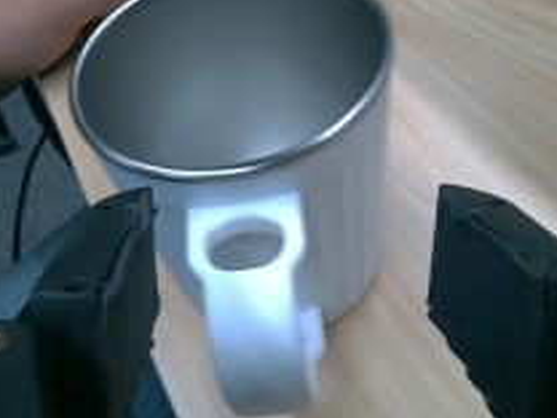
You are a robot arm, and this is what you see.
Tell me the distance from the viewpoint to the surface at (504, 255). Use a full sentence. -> The depth at the surface at (504, 255) is 0.081 m.
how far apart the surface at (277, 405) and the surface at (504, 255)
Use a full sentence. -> The vector from the surface at (277, 405) to the surface at (504, 255) has a length of 0.081 m.
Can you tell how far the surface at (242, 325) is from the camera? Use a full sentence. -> The surface at (242, 325) has a depth from the camera of 0.134 m.
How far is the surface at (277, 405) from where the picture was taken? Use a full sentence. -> By my estimate, the surface at (277, 405) is 0.143 m from the camera.
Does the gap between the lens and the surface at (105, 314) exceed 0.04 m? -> Yes.
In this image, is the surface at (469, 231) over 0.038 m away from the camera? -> Yes.
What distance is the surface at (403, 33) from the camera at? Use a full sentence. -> Relative to the camera, the surface at (403, 33) sits at a depth of 0.299 m.
